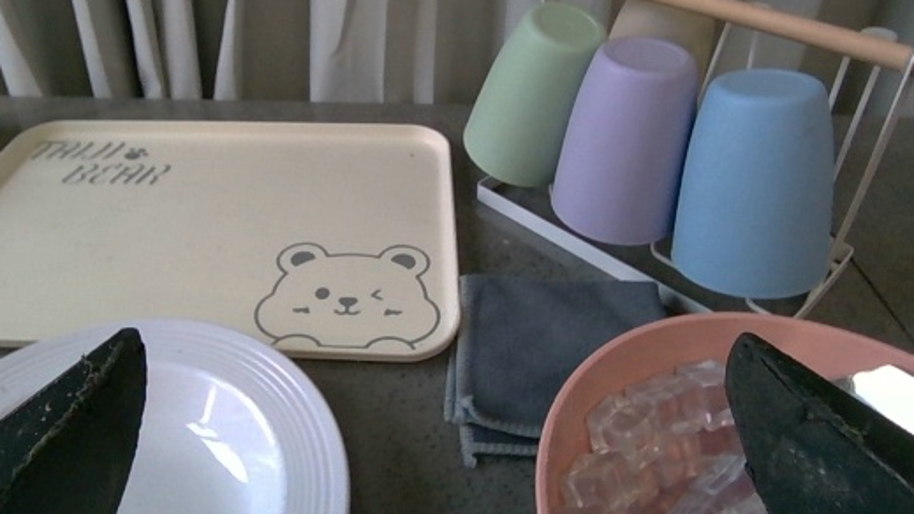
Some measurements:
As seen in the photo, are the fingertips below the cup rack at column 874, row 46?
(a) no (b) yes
(b) yes
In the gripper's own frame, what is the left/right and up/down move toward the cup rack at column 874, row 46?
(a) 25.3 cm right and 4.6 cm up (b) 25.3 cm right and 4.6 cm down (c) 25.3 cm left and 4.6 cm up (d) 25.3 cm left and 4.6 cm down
(b) 25.3 cm right and 4.6 cm down
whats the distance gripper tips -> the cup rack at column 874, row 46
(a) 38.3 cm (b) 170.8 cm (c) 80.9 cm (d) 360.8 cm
(a) 38.3 cm
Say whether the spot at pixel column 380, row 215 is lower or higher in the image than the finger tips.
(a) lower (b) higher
(b) higher
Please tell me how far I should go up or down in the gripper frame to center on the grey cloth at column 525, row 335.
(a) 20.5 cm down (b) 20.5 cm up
(a) 20.5 cm down
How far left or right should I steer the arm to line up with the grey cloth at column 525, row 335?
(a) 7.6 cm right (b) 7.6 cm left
(a) 7.6 cm right
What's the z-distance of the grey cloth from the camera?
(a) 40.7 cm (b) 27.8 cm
(a) 40.7 cm
